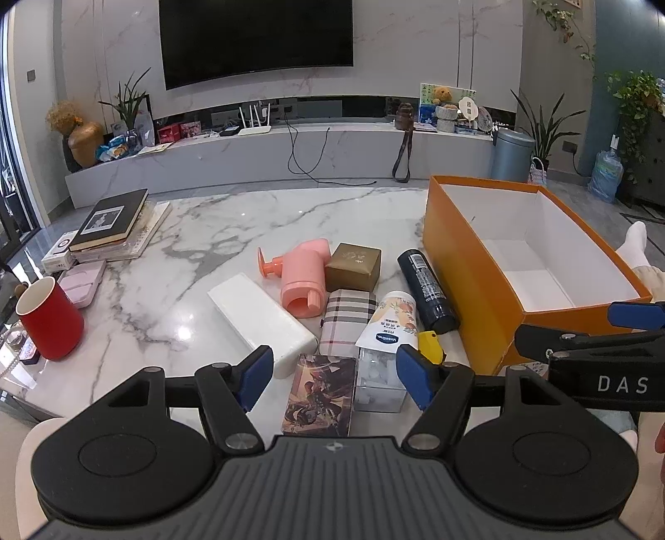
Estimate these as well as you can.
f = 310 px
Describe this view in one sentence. A black gripper with blue-tipped jaws faces a marble table holding assorted small items and a large box, with a wall-mounted TV in the background.
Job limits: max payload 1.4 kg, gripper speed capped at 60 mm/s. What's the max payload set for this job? 1.4 kg
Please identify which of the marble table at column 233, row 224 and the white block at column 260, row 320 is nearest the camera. the white block
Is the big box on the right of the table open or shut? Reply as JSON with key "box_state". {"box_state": "open"}
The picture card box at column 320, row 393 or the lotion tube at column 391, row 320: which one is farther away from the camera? the lotion tube
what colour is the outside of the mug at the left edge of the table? The mug is red on the outside.
